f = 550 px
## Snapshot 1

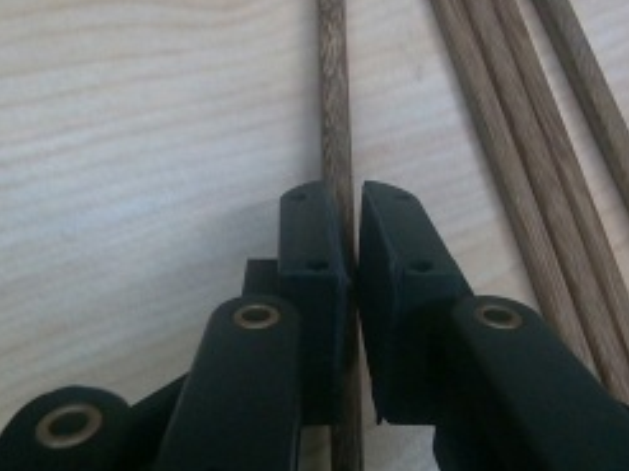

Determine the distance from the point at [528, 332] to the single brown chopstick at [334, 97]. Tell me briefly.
Close to 7.8 cm.
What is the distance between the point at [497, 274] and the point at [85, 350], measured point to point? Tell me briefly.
It comes to 8.8 cm.
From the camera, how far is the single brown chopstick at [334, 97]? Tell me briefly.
It's roughly 13.0 cm from the lens.
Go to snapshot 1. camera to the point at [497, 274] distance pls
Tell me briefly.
Maybe 12.2 cm.
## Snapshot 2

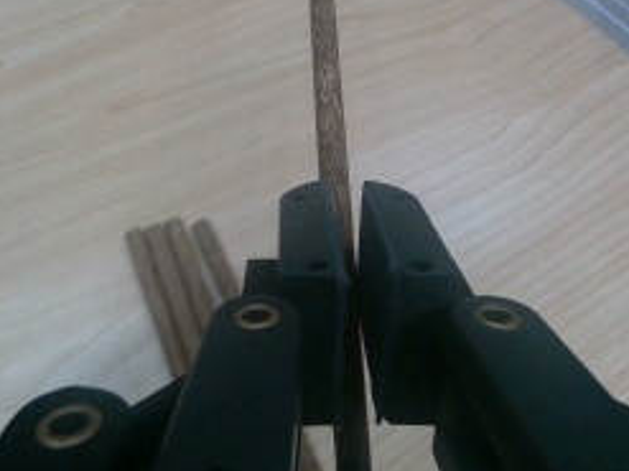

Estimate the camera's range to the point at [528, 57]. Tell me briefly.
26.4 cm from the camera.
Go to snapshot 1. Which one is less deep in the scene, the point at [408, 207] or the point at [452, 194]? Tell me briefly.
Closer: the point at [408, 207]
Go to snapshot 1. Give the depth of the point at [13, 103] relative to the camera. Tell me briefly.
Approximately 12.7 cm.
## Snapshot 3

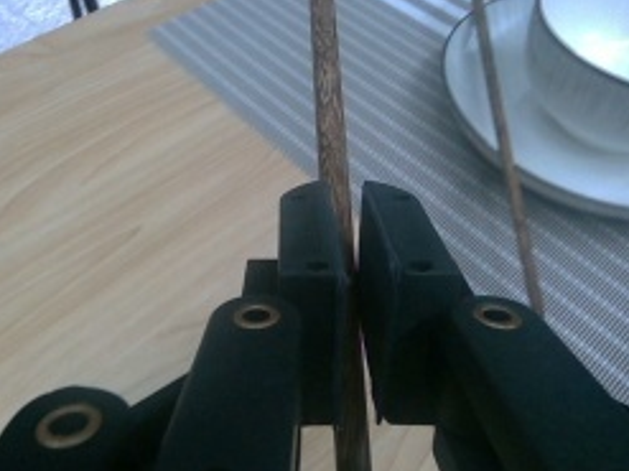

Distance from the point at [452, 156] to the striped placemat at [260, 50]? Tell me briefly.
Straight line: 14.6 cm.
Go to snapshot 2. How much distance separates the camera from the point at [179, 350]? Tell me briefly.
That's 18.6 cm.
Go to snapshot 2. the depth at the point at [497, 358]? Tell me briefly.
Roughly 6.6 cm from the viewpoint.
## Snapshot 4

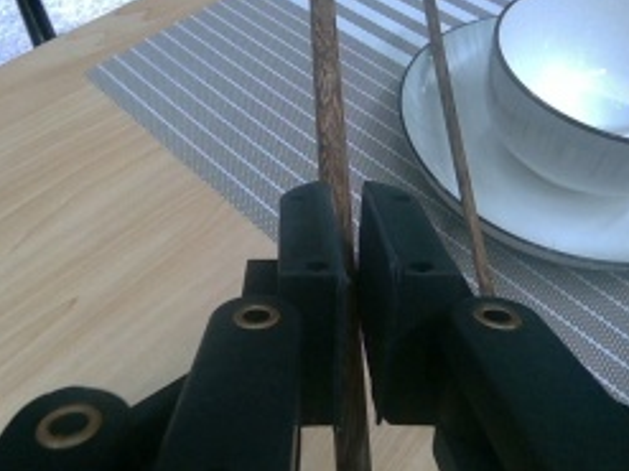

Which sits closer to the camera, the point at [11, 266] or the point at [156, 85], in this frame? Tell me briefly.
Closer: the point at [11, 266]
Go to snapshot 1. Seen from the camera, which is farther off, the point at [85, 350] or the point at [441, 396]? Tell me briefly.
the point at [85, 350]
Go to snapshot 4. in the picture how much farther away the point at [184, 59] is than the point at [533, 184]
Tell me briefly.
Around 6.8 cm, I think.
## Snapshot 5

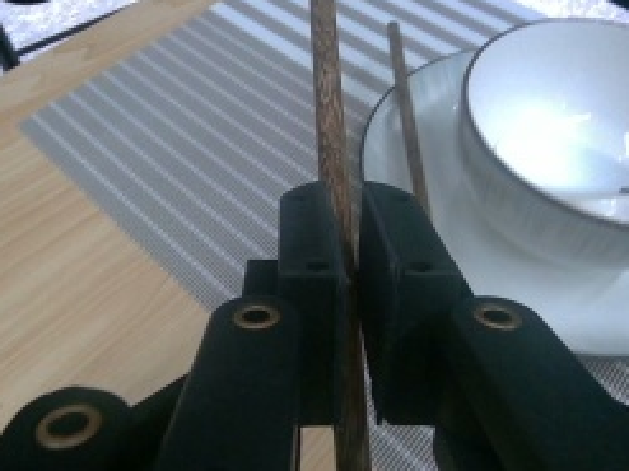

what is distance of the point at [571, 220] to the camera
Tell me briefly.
I'd estimate 18.9 cm.
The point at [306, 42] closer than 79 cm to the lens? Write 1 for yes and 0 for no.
1
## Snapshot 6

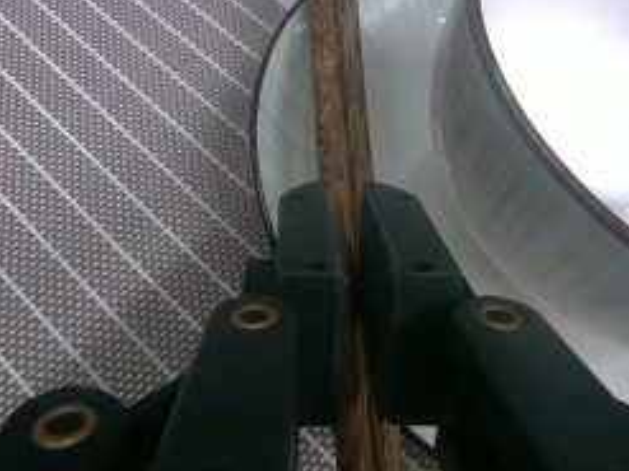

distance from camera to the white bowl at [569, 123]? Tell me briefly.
I'd estimate 14.1 cm.
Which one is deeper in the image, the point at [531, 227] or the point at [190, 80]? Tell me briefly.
The farther one is the point at [190, 80].
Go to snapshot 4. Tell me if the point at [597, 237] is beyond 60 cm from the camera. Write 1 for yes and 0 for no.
0
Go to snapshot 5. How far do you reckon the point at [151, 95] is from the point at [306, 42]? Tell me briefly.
~10.4 cm
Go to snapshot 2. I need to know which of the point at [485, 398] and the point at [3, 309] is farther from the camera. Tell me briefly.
The point at [3, 309], I'd say.
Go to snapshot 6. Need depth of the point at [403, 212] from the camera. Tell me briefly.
About 9.4 cm from the camera.
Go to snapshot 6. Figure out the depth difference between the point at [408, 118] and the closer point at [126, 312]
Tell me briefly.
Something like 2.8 cm.
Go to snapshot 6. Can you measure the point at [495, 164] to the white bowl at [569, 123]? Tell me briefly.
My estimate is 5.5 cm.
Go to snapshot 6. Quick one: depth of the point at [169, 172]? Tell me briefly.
Maybe 15.6 cm.
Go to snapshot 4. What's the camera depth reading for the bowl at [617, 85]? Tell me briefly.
About 27.7 cm.
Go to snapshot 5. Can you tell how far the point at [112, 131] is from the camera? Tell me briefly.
About 30.5 cm from the camera.
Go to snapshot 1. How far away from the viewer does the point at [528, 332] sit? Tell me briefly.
Estimated at 7.0 cm.
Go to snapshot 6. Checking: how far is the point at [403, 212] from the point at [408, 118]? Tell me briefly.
It comes to 8.1 cm.
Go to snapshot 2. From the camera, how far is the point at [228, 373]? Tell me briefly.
About 6.3 cm from the camera.
